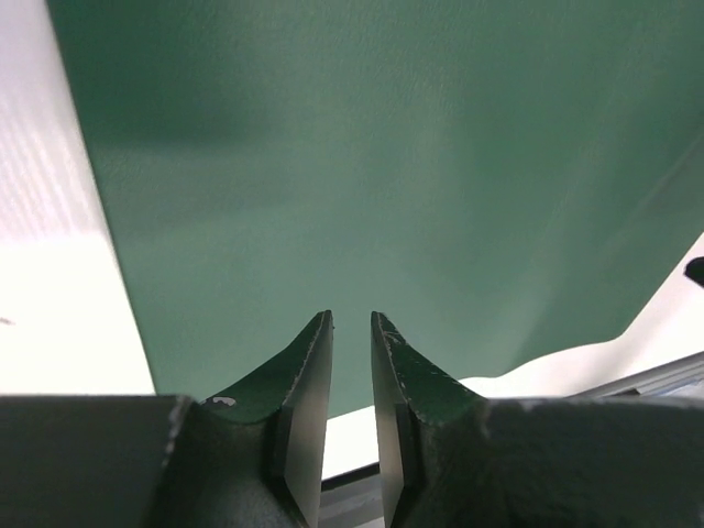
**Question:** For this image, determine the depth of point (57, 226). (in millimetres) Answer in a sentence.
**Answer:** Point (57, 226) sits about 170 mm away.

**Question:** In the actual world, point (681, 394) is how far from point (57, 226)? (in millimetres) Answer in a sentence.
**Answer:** It's about 926 mm.

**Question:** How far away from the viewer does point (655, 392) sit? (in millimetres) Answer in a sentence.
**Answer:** I'd estimate 656 mm.

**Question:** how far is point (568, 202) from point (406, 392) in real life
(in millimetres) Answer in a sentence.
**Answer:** The distance is about 243 mm.

